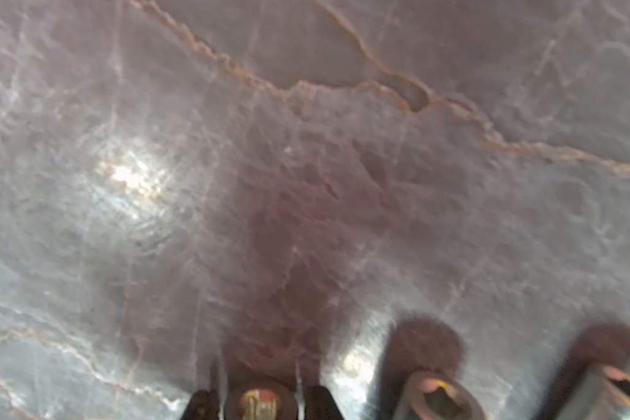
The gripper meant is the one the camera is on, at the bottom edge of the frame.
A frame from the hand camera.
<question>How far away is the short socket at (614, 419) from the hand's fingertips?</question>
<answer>7.3 centimetres</answer>
